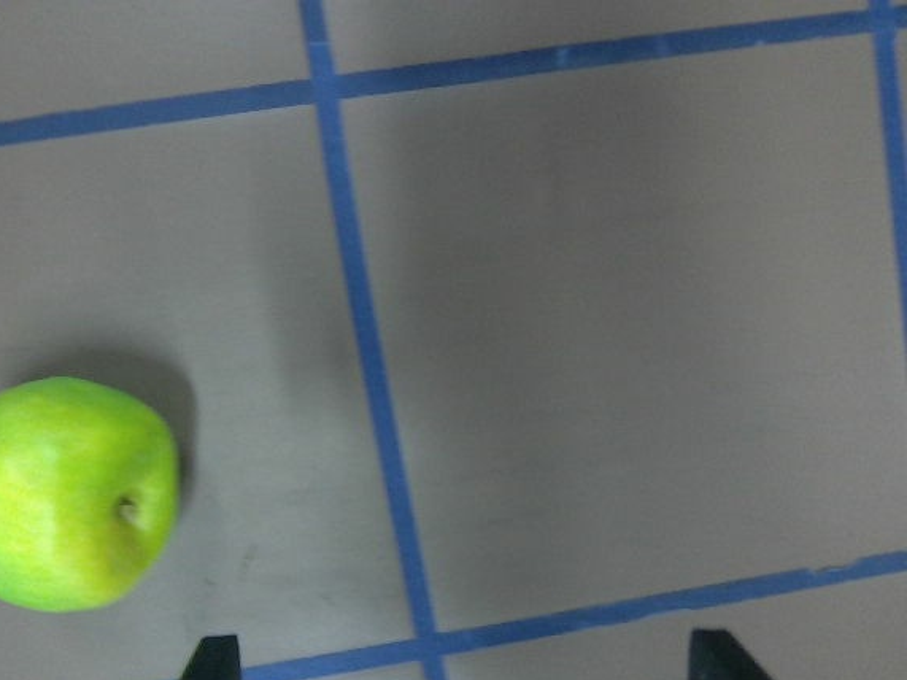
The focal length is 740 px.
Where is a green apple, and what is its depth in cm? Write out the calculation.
Location: (51, 485)
Edges: (52, 377), (52, 610)
Size in pixels = 610 − 377 = 233 px
True size ≈ 7.8 cm
Distance from the camera = focal length × true size ÷ size in pixels = 740 × 7.8 ÷ 233 = 24.8 cm
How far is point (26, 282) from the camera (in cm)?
29.8
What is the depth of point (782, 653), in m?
0.34
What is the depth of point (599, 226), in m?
0.31
